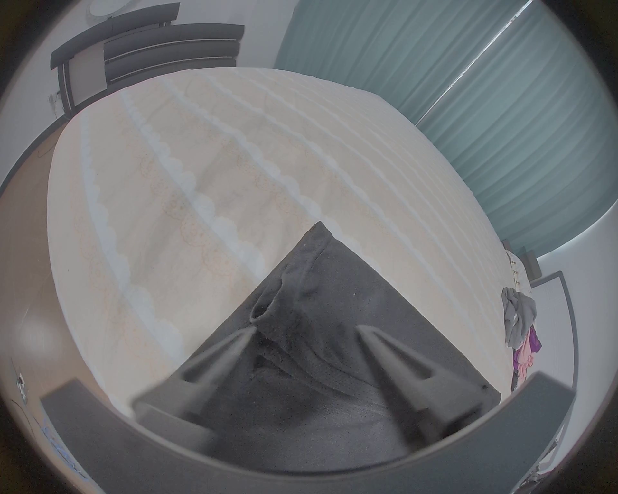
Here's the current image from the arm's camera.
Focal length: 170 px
Q: How far does the point at [405, 119] lie from the point of view of this shot? Roughly is fine. Don't use digits.
A: Seventy-seven centimetres
Q: Checking: how far is the point at [386, 286] from my camera right now? Roughly is fine. Don't use digits.
A: Sixteen centimetres
Q: Estimate the camera's range to the point at [394, 290]. Roughly is fine. Don't use digits.
A: Sixteen centimetres
Q: At what distance from the camera does the point at [434, 186] appear? Roughly is fine. Don't use digits.
A: Thirty-five centimetres
Q: Give the depth of the point at [380, 253] relative to the camera. Roughly is fine. Don't use digits.
A: Seventeen centimetres
Q: What's the spatial distance between the point at [405, 119] and the point at [380, 280]? Roughly is fine. Don't use digits.
A: One hundred fourteen centimetres
